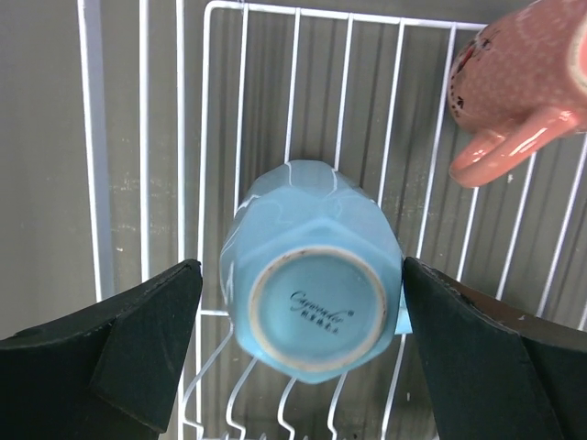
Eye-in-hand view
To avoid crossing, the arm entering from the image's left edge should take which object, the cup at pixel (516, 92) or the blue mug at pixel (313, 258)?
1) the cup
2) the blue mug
2)
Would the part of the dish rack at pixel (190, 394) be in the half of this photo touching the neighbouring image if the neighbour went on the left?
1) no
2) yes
2)
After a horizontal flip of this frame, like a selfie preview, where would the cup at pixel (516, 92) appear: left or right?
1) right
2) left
2)
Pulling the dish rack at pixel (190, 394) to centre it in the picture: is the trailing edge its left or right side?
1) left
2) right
1)
